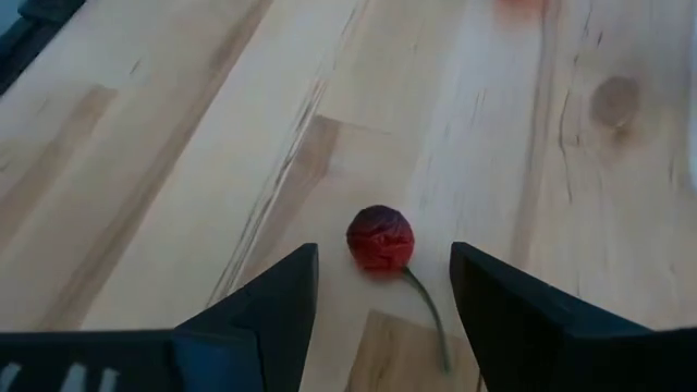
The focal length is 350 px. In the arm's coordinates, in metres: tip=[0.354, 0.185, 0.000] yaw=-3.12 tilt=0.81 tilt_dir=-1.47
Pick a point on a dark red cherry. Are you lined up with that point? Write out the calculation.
Dark red cherry: at (380, 236)
Going straight down, the gripper lands at: (388, 256)
Gap right in the picture ≈ -0.002 m
Gap up in the picture ≈ 0.004 m
Picture right, in the arm's axes = (cos(yaw), sin(yaw)) = (cos(-3.12), sin(-3.12)) = (-1.000, -0.022)
Picture up, in the arm's axes = (-sin(yaw), cos(yaw)) = (0.022, -1.000)
Move = gap right × picture right + gap up × picture up = -0.002 × (-1.000, -0.022) + 0.004 × (0.022, -1.000) = (0.002, -0.004) m
Target = tip + move = (0.354, 0.185) + (0.002, -0.004) = (0.356, 0.181) m
Distance to move = √(0.002² + (-0.004)²) = 0.004 m
Lined up (within 0.02 m)? 0.004 < 0.02, so yes
